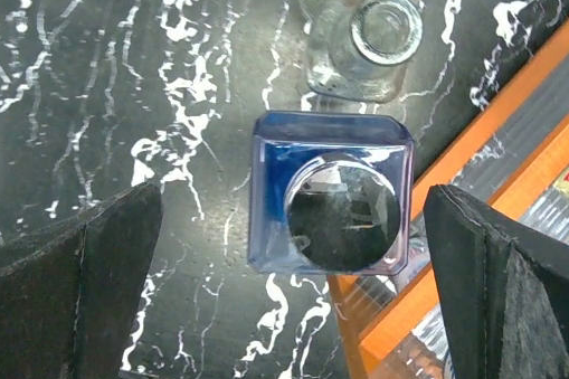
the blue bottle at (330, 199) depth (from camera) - 6 inches
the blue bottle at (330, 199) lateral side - Right
